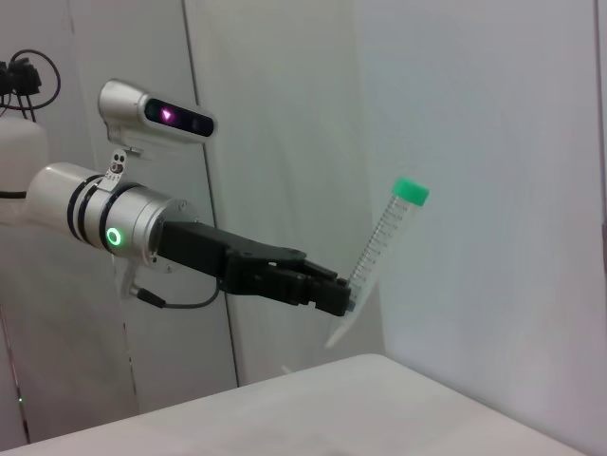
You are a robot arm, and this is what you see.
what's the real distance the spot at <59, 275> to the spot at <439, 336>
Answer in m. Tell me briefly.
Best guess: 1.59 m.
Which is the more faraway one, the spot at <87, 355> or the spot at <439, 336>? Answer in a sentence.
The spot at <87, 355> is more distant.
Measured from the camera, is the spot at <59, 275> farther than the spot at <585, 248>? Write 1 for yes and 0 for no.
1
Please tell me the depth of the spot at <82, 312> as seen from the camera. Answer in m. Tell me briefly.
About 2.04 m from the camera.
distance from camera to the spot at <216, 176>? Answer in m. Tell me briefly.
2.07 m, roughly.
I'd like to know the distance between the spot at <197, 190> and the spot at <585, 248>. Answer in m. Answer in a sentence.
I get 1.74 m.
